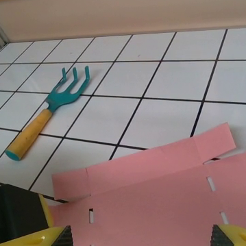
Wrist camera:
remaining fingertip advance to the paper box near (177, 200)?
7 inches
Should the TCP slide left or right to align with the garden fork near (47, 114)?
Left
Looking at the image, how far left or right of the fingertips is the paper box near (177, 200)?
2 inches to the right
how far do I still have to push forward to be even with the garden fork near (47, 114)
14 inches
